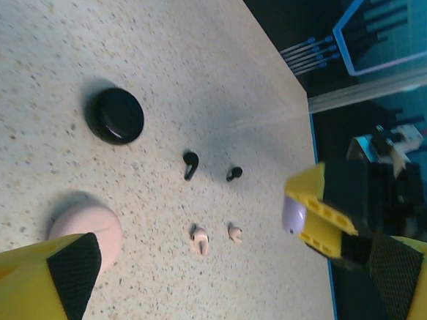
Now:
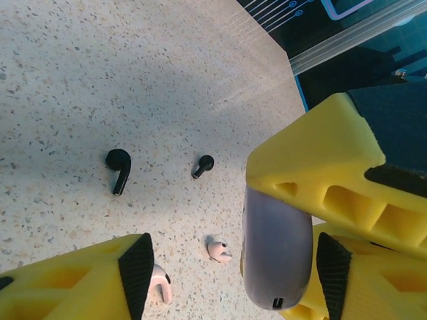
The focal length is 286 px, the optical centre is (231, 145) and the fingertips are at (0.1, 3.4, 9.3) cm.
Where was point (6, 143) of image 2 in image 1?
[143, 138]
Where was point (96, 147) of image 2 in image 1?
[179, 148]
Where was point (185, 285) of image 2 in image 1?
[213, 249]
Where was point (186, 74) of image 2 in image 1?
[232, 105]
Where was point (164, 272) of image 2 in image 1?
[206, 234]
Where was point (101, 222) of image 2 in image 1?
[177, 195]
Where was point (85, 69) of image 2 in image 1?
[179, 97]
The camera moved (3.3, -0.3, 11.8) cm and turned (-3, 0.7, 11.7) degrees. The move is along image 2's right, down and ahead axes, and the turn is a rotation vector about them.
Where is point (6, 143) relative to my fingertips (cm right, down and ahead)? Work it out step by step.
In image 1: (143, 138)
Lens distortion: small
With the camera's turn undone = (143, 138) rotated by (3, -0.7, -11.7) degrees = (138, 141)
Disparity in x = 138 - 6 = 132 px
Pixels from centre = 138 - 231 = -93 px
Depth = (focal length * move right - pixels from centre * move ahead) / disparity = (286 * 3.3 - (-93) * 11.8) / 132 = (943.8 - (-1097.4)) / 132 = 2041.2 / 132 = 15.5 cm
Right of the camera = (x - centre x) * depth / focal length = (6 - 231) * 15.5 / 286 = -12.2 cm
Down from the camera = (y - centre y) * depth / focal length = (143 - 145) * 15.5 / 286 = -0.1 cm
From the fingertips = (right, down, depth) - fingertips = (-12.2, -0.1, 15.5) - (0.1, 3.4, 9.3) = (-12.3, -3.5, 6.2) cm
Between the fingers? no
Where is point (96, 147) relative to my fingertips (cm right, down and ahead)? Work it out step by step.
In image 1: (179, 148)
Lens distortion: small
With the camera's turn undone = (179, 148) rotated by (3, -0.7, -11.7) degrees = (176, 144)
Disparity in x = 176 - 96 = 80 px
Pixels from centre = 176 - 231 = -55 px
Depth = (focal length * move right - pixels from centre * move ahead) / disparity = (286 * 3.3 - (-55) * 11.8) / 80 = (943.8 - (-649)) / 80 = 1592.8 / 80 = 19.9 cm
Right of the camera = (x - centre x) * depth / focal length = (96 - 231) * 19.9 / 286 = -9.4 cm
Down from the camera = (y - centre y) * depth / focal length = (147 - 145) * 19.9 / 286 = 0.1 cm
From the fingertips = (right, down, depth) - fingertips = (-9.4, 0.1, 19.9) - (0.1, 3.4, 9.3) = (-9.5, -3.3, 10.6) cm
Between the fingers? no
